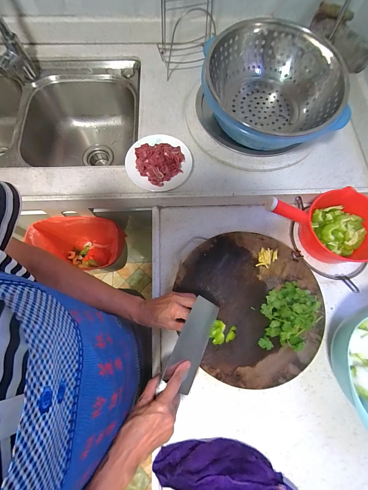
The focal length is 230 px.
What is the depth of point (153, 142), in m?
0.539
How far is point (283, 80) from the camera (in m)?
0.481
